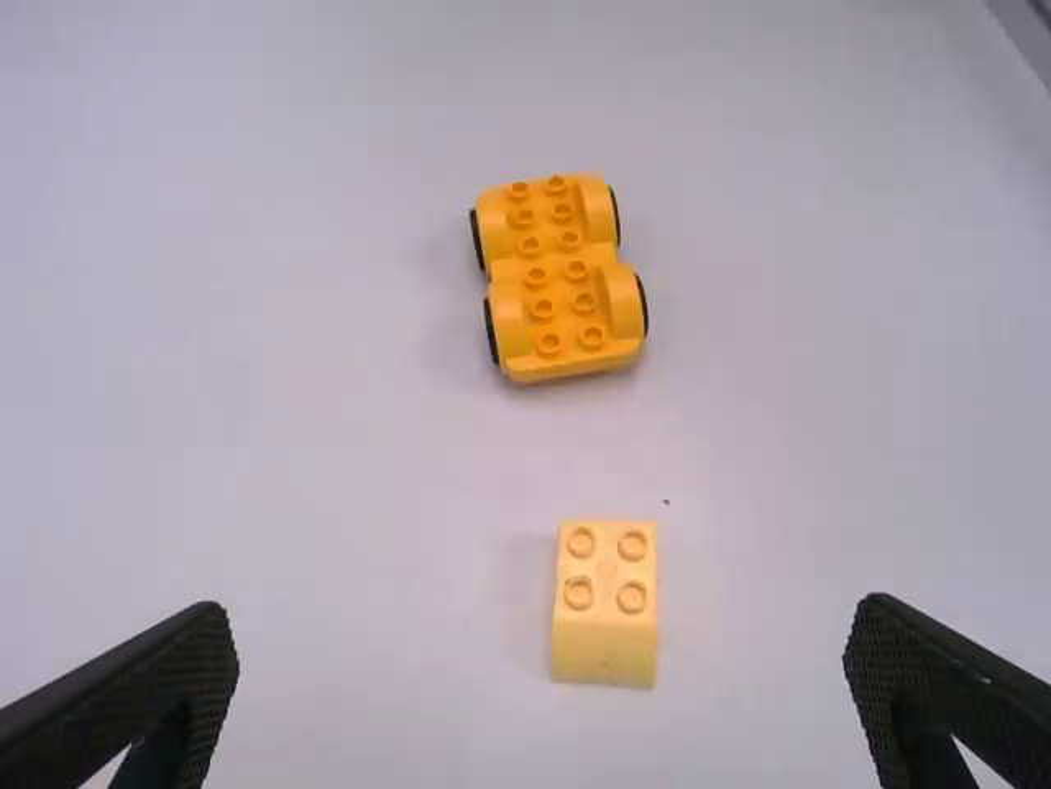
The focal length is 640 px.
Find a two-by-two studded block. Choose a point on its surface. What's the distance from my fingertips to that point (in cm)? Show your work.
Where the fingertips would meet: at (542, 633), depth ≈ 9.5 cm
Two-by-two studded block: at (605, 632), depth ≈ 19.4 cm
Ahead = object depth − fingertip depth = 19.4 − 9.5 = 9.9 cm
Right of the fingertips ≈ 1.9 cm
Down from the fingertips ≈ 3.6 cm
Straight-line distance = √(ahead² + right² + down²) = √(9.9² + 1.9² + 3.6²) = 10.7 cm
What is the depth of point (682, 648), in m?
0.210
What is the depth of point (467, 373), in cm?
26.2
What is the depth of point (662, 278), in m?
0.279
